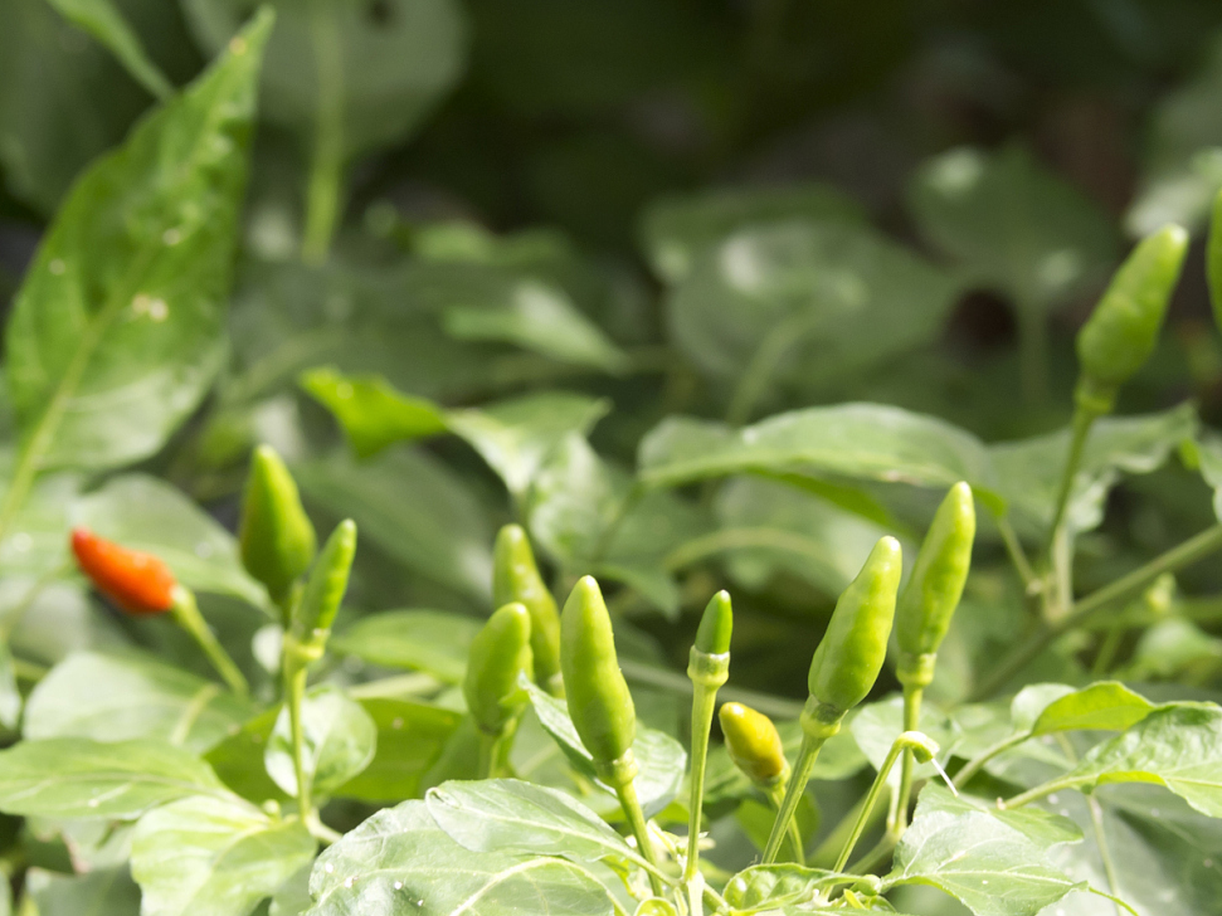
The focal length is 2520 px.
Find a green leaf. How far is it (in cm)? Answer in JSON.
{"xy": [135, 278], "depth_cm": 29.4}
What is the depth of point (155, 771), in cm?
23.4
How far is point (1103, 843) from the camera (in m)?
0.249
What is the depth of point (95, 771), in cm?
23.4
